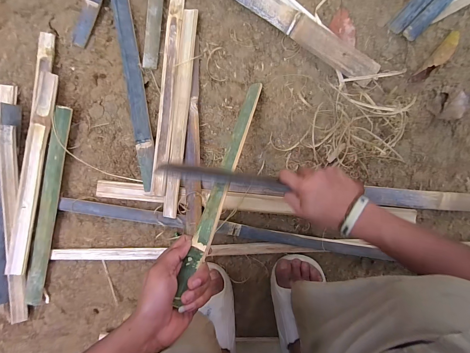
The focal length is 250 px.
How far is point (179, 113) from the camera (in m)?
0.47
